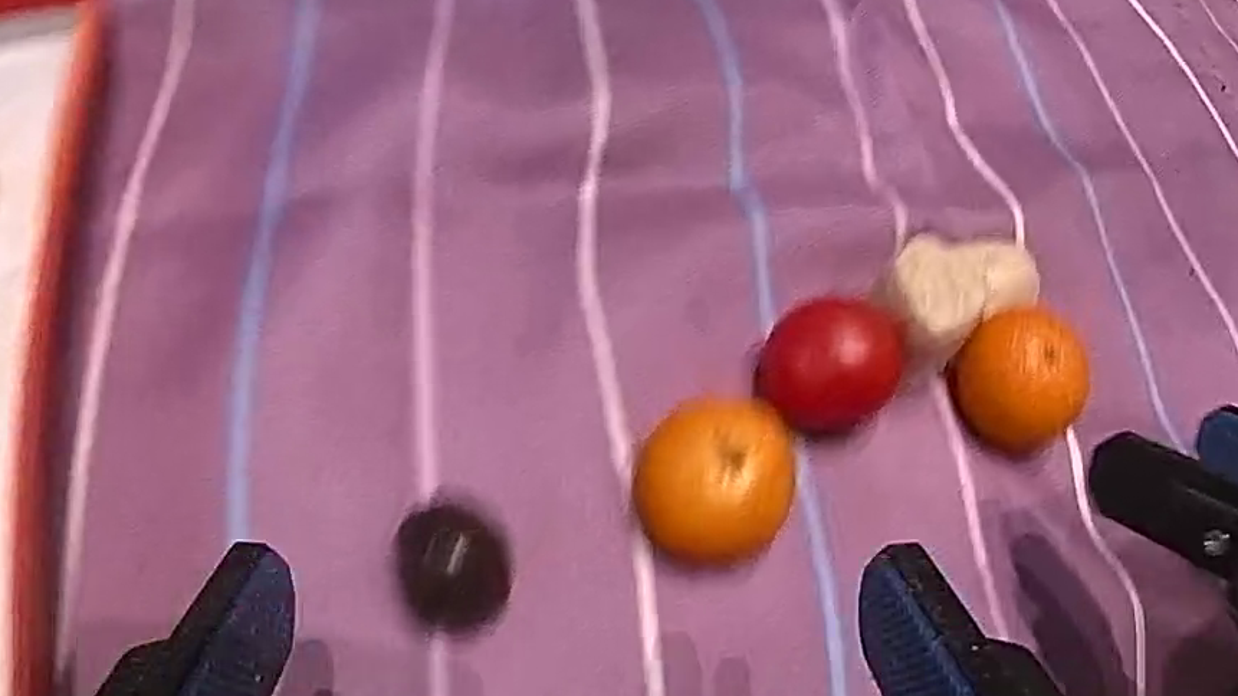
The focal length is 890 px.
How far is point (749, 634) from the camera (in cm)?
18.2
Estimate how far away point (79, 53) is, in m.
0.20
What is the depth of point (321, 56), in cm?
24.5
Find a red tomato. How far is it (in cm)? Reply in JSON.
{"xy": [834, 357], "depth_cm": 19.3}
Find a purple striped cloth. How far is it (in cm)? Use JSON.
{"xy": [547, 33], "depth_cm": 25.8}
